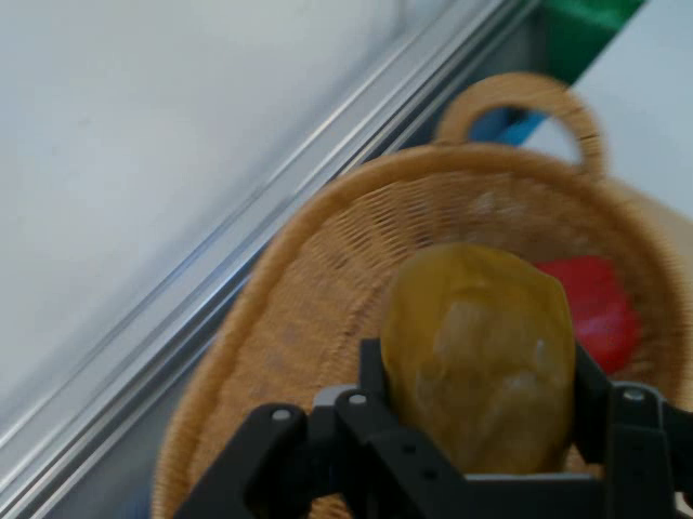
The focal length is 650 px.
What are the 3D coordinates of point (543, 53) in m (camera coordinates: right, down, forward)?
(0.228, -0.240, 0.769)

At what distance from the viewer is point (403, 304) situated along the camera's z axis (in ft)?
0.545

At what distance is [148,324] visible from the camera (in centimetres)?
54.7

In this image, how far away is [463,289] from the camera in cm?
15.5

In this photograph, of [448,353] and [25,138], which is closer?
[448,353]

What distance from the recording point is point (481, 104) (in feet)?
1.370

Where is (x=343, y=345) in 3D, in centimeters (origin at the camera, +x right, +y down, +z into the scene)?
(-0.2, 6.1, 45.7)

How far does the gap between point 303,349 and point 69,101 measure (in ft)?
0.788

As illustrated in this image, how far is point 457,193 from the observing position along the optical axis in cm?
46.4

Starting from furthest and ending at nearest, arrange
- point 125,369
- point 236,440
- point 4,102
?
point 125,369
point 4,102
point 236,440

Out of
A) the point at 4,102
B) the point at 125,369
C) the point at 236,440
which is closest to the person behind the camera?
the point at 236,440

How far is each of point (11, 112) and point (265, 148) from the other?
0.735 feet

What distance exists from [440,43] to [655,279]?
35.0 centimetres

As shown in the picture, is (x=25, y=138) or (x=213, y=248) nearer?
(x=25, y=138)

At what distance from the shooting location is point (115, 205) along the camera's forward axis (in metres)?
0.534

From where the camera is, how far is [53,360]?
54.9cm

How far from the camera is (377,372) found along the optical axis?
0.160 meters

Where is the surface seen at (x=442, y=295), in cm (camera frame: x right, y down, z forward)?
(2.3, 0.9, 15.6)

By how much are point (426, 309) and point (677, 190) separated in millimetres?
391

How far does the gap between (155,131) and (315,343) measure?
0.724ft

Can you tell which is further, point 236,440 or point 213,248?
point 213,248

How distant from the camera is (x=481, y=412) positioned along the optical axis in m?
0.143

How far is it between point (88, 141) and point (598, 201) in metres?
0.361
